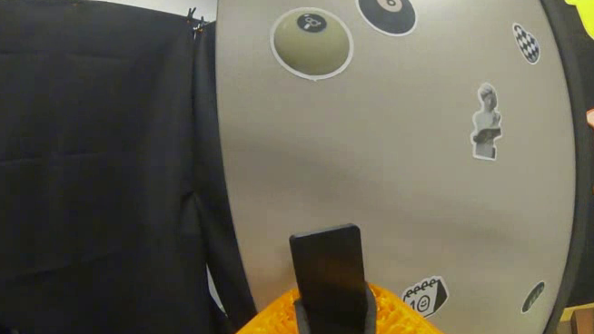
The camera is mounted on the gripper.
Operator: Which is the far one, the spot at (256, 142) or the spot at (444, 221)?
Robot: Looks like the spot at (444, 221).
Operator: How far does the camera sit from the spot at (448, 123), in cm?
Robot: 18.1 centimeters.
Operator: Can you tell how far the spot at (511, 184) is from the camera, in cm?
Robot: It's roughly 20.1 centimeters from the lens.
Operator: Distance of the spot at (237, 83) from the lens, in cm?
Robot: Roughly 14.4 centimeters.
